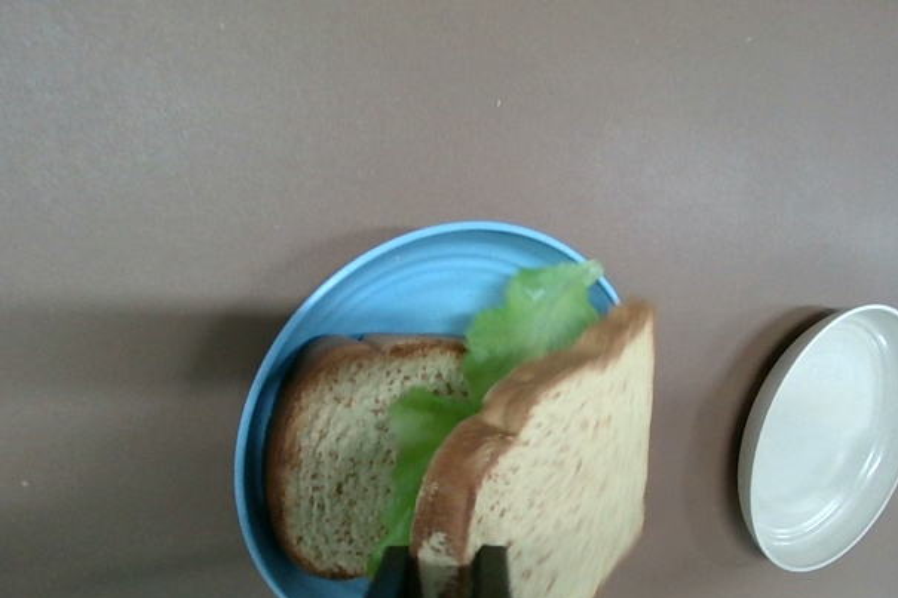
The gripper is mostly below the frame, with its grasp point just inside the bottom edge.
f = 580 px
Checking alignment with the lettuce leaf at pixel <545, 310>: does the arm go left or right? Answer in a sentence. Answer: In the photo, the lettuce leaf at pixel <545, 310> is found to the right of the gripper.
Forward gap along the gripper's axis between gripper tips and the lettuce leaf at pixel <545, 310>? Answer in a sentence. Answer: The gripper's remaining advance to be level with the lettuce leaf at pixel <545, 310> is 48 millimetres.
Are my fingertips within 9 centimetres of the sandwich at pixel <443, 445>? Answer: yes
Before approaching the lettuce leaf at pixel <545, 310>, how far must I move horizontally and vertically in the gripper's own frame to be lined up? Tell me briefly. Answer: The gripper should go 34 millimetres right and 77 millimetres up.
